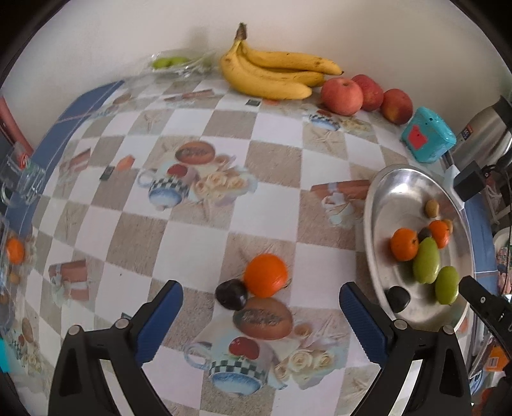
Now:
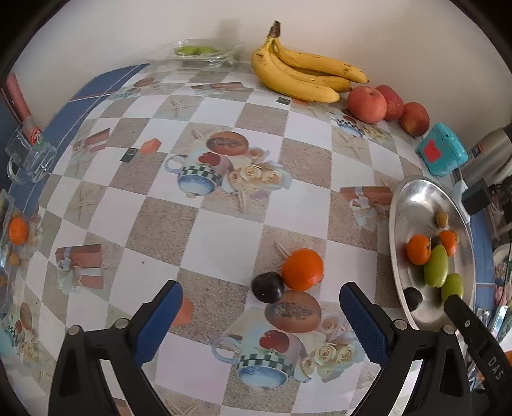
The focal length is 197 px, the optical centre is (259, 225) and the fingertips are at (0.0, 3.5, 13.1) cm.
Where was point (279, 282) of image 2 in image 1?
[242, 289]
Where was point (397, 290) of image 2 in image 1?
[376, 291]
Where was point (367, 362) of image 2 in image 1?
[352, 367]
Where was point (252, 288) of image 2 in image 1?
[216, 296]
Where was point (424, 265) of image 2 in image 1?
[412, 260]
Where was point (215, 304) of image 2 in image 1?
[185, 312]
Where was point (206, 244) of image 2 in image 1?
[174, 254]
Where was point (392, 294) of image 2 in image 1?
[376, 294]
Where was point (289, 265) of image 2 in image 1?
[250, 271]
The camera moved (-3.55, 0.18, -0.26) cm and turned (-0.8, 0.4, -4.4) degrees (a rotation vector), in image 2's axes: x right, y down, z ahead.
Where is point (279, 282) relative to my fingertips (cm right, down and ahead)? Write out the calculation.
Match in image 1: (242, 289)
Lens distortion: small
With the camera's turn undone = (242, 289) rotated by (0.8, -0.4, 4.4) degrees = (236, 284)
Shift in x = 236 - 279 = -43 px
Pixels from centre = 236 - 259 = -23 px
Depth = (focal length * move right - pixels from centre * move ahead) / shift = (197 * (-3.55) - (-23) * (-0.26)) / (-43) = (-699.35 - 5.98) / (-43) = -705.33 / (-43) = 16.4 cm
Right of the camera ≈ 1.8 cm
Down from the camera ≈ 4.9 cm
From the fingertips = (right, down, depth) - fingertips = (1.8, 4.9, 16.4) - (0.0, 3.5, 13.1) = (1.8, 1.4, 3.3) cm
Between the fingers? no
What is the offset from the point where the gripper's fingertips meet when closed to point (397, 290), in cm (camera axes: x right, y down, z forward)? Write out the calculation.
Match in image 1: (376, 291)
Lens distortion: too large to triangulate
Depth by eye ≈ 14.6 cm
Right of the camera ≈ 13.2 cm
Down from the camera ≈ 6.2 cm
From the fingertips = (right, down, depth) - fingertips = (13.2, 6.2, 14.6) - (0.0, 3.5, 13.1) = (13.2, 2.7, 1.5) cm
Between the fingers? no
